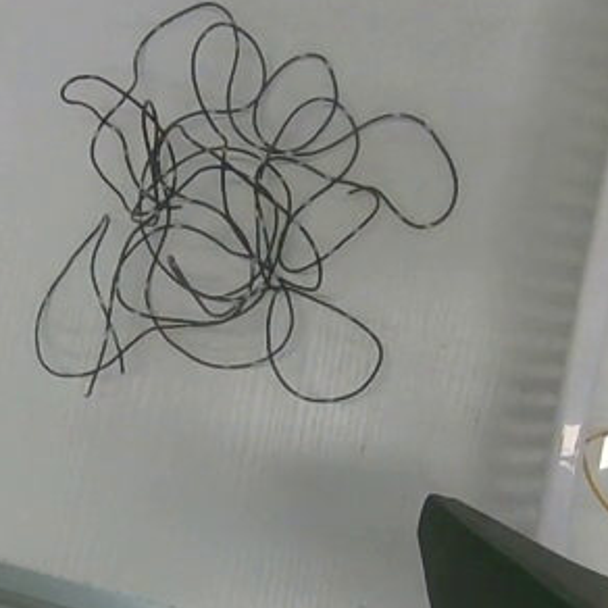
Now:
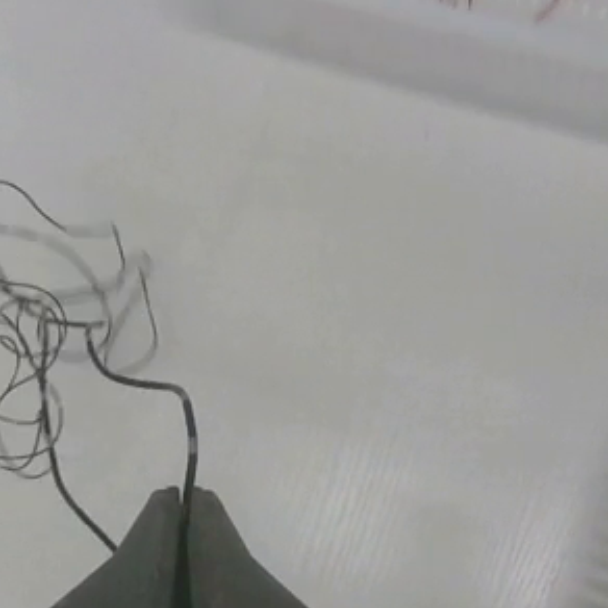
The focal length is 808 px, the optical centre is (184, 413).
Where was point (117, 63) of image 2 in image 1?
out of view
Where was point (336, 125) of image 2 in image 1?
out of view
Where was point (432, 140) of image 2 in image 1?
out of view
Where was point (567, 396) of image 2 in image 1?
out of view
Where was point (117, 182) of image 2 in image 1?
out of view
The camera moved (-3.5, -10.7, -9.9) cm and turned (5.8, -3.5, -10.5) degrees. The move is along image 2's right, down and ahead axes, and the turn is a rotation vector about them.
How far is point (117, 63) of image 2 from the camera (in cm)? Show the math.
Match in image 1: out of view, so can't triangulate
Depth: about 54.8 cm
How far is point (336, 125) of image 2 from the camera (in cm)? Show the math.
Match in image 1: out of view, so can't triangulate
Depth: about 49.4 cm
